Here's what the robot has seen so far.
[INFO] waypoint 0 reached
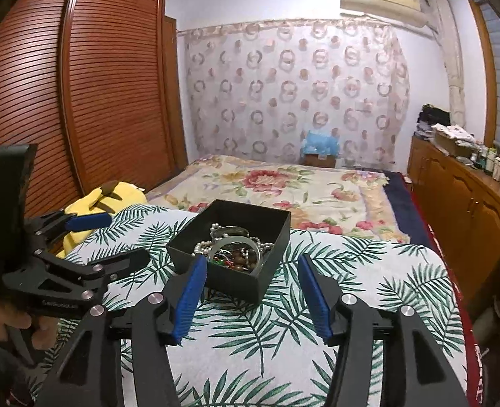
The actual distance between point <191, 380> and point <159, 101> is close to 139.8 cm.
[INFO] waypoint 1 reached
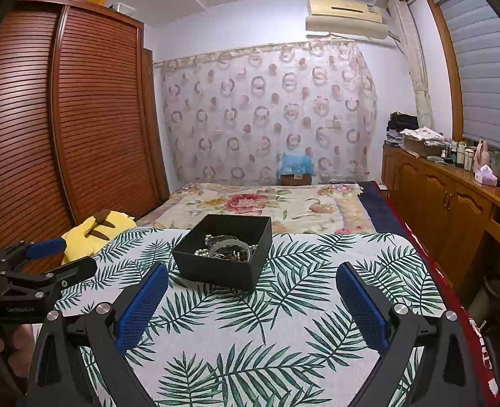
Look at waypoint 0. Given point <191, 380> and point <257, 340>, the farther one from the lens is point <257, 340>.
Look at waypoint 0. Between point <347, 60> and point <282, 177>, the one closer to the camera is point <282, 177>.
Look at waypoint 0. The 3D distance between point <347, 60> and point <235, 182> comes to 157.5 cm.
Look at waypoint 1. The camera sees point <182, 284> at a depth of 30.2 cm.
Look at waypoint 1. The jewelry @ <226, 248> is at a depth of 34.0 cm.
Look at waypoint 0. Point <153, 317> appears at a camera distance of 6.2 cm.
